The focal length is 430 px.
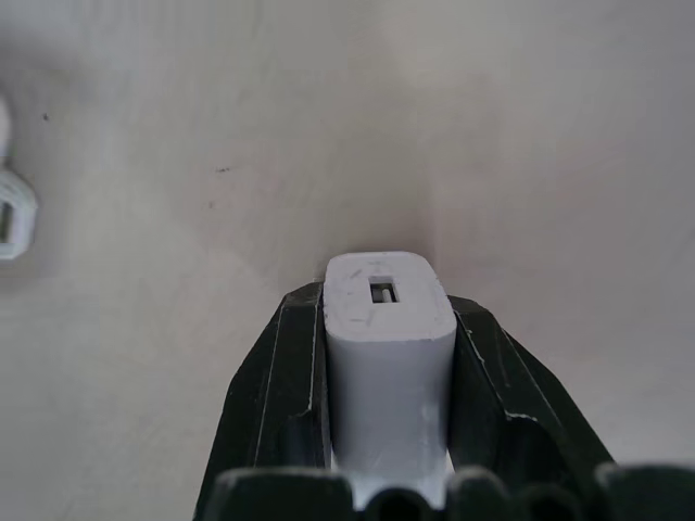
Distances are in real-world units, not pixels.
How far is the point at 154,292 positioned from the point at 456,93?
83 millimetres

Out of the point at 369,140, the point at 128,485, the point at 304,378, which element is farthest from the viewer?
the point at 128,485

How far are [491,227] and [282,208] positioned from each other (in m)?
0.048

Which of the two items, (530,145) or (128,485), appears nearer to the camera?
(530,145)

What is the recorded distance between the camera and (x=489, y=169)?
0.095m

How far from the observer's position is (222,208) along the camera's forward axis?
0.096 metres

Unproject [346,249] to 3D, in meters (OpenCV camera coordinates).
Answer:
(0.002, -0.002, 0.101)

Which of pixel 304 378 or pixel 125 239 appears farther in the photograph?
pixel 125 239

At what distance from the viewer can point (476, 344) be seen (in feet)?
0.239

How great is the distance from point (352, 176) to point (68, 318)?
0.259 feet

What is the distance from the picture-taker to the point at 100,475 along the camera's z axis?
136 mm

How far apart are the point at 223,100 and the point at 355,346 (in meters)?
0.056

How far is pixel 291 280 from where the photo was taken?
0.338 feet

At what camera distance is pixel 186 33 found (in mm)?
84

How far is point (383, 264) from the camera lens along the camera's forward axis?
0.291 feet

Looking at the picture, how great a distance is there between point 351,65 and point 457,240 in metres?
0.045

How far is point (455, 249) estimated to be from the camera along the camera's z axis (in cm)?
10.2

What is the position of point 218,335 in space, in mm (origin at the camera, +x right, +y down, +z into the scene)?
(-31, 20, 111)

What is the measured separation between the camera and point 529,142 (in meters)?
0.093

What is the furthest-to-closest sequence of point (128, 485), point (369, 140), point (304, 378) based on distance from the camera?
point (128, 485)
point (369, 140)
point (304, 378)

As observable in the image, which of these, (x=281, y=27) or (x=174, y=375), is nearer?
(x=281, y=27)

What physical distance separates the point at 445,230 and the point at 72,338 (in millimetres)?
98

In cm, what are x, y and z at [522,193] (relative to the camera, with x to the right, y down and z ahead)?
(4.1, -1.5, 9.7)
